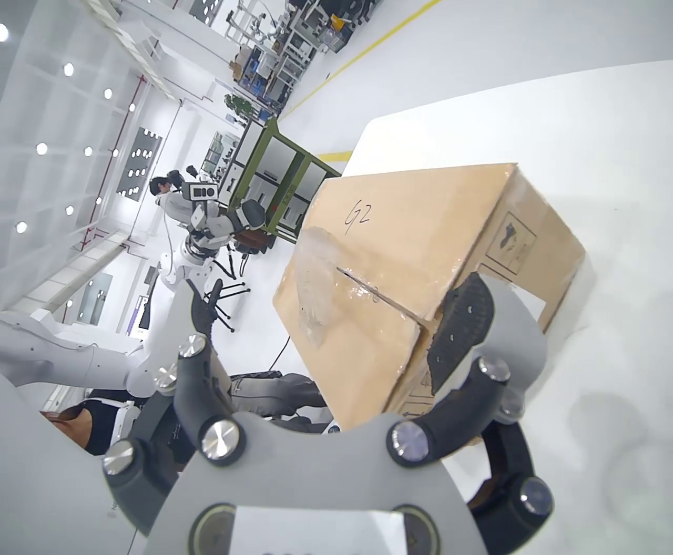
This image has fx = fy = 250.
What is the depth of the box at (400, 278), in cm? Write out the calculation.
True span ≈ 28.4 cm
Opposite edges: (297, 350), (533, 187)
Apparent span = √((533 − 297)² + (350 − 187)²) = 287 px
Distance from the camera = focal length × true span / apparent span = 250 × 28.4 / 287 = 24.7 cm
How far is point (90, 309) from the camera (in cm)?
464.3
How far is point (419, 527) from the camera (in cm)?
4.3
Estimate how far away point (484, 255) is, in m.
0.162
